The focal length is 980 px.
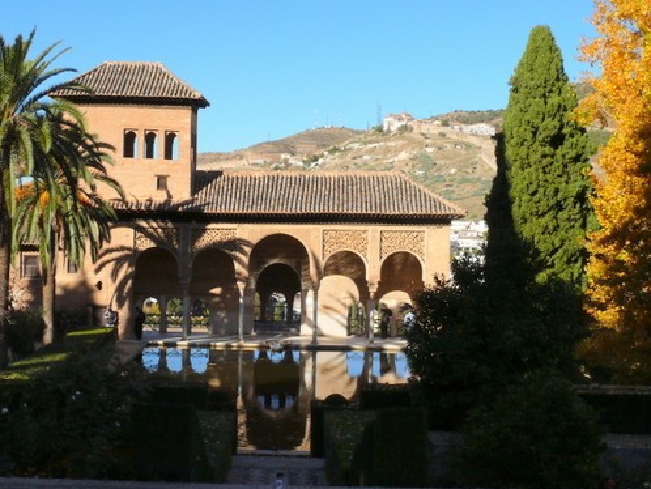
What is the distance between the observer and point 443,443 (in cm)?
990

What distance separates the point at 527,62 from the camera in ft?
84.6

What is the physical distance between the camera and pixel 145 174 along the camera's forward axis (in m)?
34.1

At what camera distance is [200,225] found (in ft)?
111

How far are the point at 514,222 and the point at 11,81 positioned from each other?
1258 centimetres

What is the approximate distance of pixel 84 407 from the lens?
906 cm

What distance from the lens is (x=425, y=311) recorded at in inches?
456

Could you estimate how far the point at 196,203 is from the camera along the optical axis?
33.9m

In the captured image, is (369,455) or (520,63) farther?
(520,63)

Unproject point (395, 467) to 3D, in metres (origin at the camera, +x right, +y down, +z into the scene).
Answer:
(0.63, 2.02, 8.81)

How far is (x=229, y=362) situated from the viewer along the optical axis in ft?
87.8

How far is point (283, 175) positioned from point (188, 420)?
27252 mm

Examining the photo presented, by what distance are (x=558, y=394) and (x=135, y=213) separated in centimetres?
2633

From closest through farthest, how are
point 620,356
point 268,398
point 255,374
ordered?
point 620,356, point 268,398, point 255,374

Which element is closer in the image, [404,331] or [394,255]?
[404,331]

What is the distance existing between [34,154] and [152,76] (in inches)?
563

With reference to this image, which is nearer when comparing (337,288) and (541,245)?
(541,245)

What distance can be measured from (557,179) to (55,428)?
1816 centimetres

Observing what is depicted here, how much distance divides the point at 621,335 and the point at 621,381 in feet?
2.10

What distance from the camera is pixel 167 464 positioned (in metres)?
8.73

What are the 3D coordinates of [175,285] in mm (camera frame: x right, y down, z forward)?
(-5453, 1498, 35348)

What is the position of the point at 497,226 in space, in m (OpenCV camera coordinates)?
(4.47, -0.45, 25.84)

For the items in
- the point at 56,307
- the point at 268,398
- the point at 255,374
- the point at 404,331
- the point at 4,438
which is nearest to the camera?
the point at 4,438
